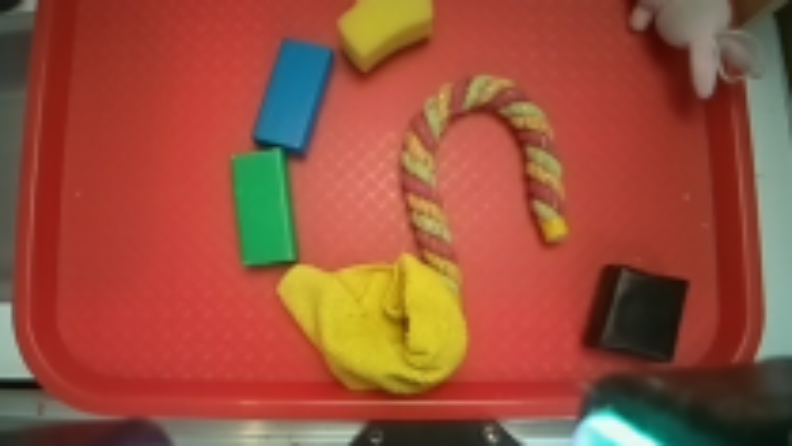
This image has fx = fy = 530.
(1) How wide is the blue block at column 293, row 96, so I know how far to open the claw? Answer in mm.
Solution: 29
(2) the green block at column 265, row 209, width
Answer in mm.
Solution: 30
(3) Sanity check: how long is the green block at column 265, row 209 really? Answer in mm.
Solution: 59
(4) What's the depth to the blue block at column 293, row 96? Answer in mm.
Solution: 279
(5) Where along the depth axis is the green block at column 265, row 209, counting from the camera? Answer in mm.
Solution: 272
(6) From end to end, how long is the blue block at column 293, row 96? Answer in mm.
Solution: 60
